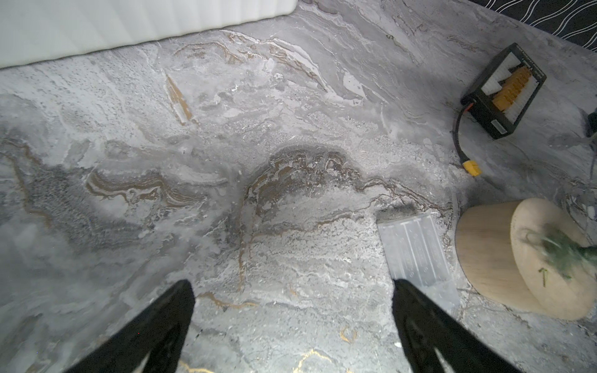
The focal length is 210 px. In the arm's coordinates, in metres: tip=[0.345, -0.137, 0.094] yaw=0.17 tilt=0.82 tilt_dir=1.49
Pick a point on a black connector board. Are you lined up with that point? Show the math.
Black connector board: pixel (498, 121)
Spot straight below the gripper: (269, 274)
Offset right in the image ≈ 0.278 m
Offset up in the image ≈ 0.158 m
Image right, in the arm's axes = (cos(yaw), sin(yaw)) = (cos(0.17), sin(0.17)) = (0.986, 0.169)
Image up, in the arm's axes = (-sin(yaw), cos(yaw)) = (-0.169, 0.986)
Move = offset right × image right + offset up × image up = 0.278 × (0.986, 0.169) + 0.158 × (-0.169, 0.986) = (0.247, 0.203) m
New position = tip + move = (0.345, -0.137) + (0.247, 0.203) = (0.592, 0.066) m
Distance to move = √(0.247² + 0.203²) = 0.320 m
Lined up (within 0.02 m)? 0.320 ≥ 0.02, so no
